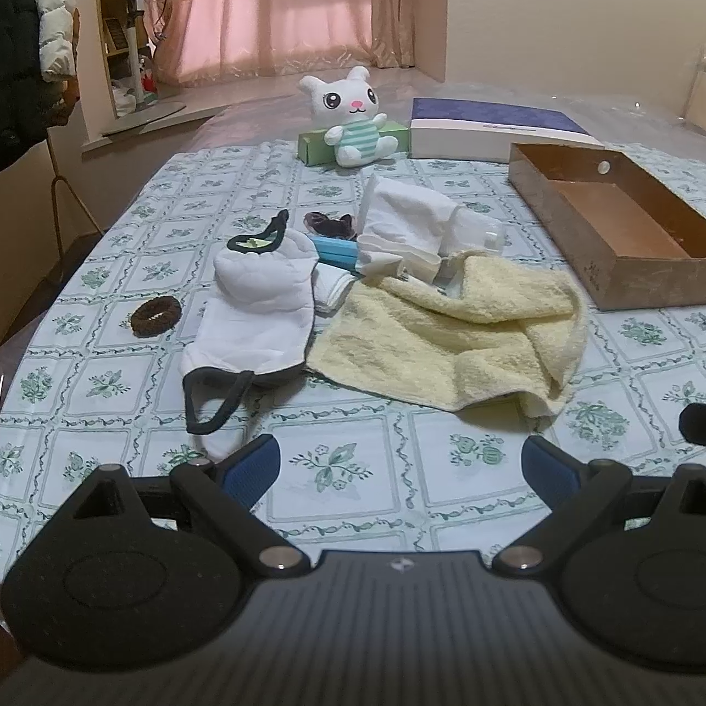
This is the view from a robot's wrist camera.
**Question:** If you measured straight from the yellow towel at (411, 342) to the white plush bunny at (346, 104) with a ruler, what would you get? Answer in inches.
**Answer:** 17.9 inches

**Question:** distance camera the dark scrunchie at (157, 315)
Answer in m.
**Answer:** 0.340 meters

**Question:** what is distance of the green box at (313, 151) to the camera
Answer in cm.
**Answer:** 63.2 centimeters

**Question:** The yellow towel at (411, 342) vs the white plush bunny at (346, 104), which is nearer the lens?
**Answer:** The yellow towel

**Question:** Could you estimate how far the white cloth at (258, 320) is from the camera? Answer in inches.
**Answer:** 13.4 inches

